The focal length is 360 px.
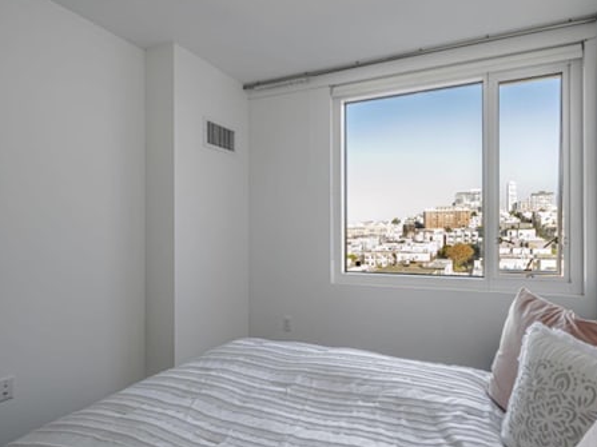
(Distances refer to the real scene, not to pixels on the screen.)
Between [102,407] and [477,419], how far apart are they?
49.7 inches

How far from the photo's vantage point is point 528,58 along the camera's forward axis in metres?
2.29

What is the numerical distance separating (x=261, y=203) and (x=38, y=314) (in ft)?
5.70

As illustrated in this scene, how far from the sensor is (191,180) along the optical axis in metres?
2.87

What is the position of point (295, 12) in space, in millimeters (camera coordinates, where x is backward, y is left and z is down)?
(-2286, -4, -1298)

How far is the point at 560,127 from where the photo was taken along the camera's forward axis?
228 centimetres

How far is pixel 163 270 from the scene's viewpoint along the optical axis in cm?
275

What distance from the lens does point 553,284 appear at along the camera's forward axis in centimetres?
222

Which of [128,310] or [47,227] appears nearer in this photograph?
[47,227]

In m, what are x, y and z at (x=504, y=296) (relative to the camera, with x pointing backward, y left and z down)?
(-2.32, -1.45, 0.52)

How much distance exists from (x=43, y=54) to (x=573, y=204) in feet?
11.1

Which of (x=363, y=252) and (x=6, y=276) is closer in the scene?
(x=6, y=276)

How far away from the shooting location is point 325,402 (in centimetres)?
131

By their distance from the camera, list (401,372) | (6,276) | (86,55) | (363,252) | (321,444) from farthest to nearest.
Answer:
1. (363,252)
2. (86,55)
3. (6,276)
4. (401,372)
5. (321,444)

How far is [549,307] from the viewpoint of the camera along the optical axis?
127 cm

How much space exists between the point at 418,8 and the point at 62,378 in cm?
306

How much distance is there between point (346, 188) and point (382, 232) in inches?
19.8

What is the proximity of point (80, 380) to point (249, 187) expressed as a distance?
6.16 feet

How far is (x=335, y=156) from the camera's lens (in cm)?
308

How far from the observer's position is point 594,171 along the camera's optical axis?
80.3 inches

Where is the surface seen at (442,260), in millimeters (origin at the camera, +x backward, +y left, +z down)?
(-2682, -1147, 298)

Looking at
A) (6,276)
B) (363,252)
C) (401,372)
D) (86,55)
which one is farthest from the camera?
(363,252)

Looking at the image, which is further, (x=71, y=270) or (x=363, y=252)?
(x=363, y=252)
